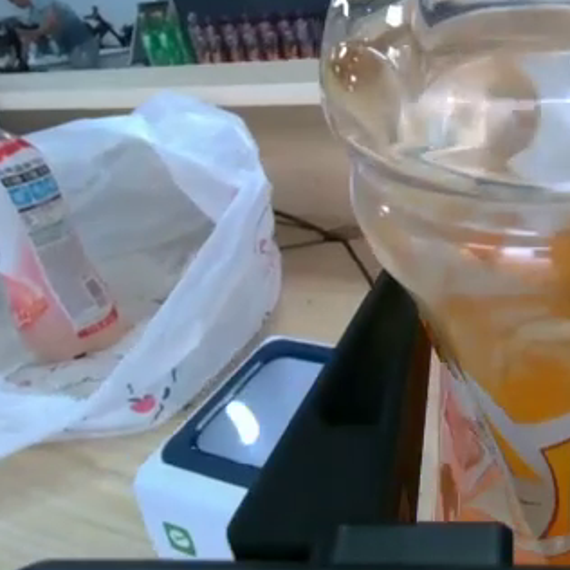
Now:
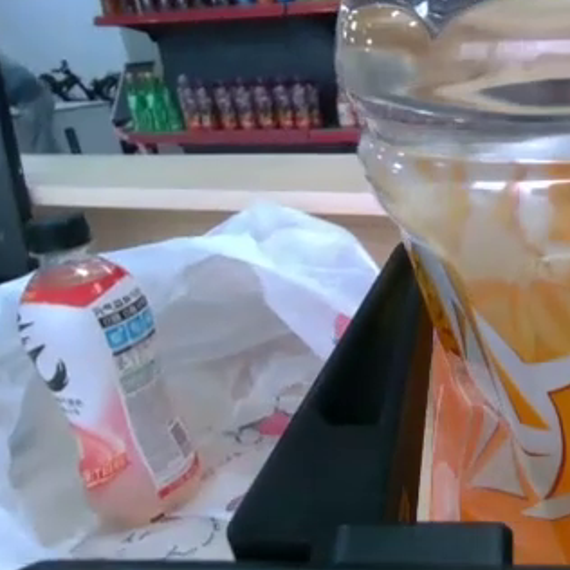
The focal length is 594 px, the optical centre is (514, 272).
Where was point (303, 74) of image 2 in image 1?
[307, 9]
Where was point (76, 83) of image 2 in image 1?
[108, 30]
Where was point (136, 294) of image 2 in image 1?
[37, 162]
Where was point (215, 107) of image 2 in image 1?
[224, 44]
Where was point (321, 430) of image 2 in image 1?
on the gripper
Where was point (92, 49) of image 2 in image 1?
out of view
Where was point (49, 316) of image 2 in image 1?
out of view
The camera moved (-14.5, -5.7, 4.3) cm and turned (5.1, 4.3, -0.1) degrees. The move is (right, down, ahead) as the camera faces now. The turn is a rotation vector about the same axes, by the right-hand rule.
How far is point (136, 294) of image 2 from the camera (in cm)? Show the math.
Match in image 1: (37, 162)
Lens distortion: small
With the camera's turn undone = (37, 162) rotated by (-5.1, -4.3, 0.1) degrees = (-34, 210)
Parallax in x = -34 − 136 = -170 px
Pixels from centre = -34 − 514 = -548 px
Depth = (focal length × move right − pixels from centre × move ahead) ÷ parallax = (594 × (-14.5) − (-548) × 4.3) ÷ (-170) = (-8613 − (-2356.4)) ÷ (-170) = -6256.6 ÷ (-170) = 36.8 cm
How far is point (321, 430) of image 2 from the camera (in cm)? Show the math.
Match in image 1: it moves with the camera, so can't triangulate
Depth ≈ 8.0 cm
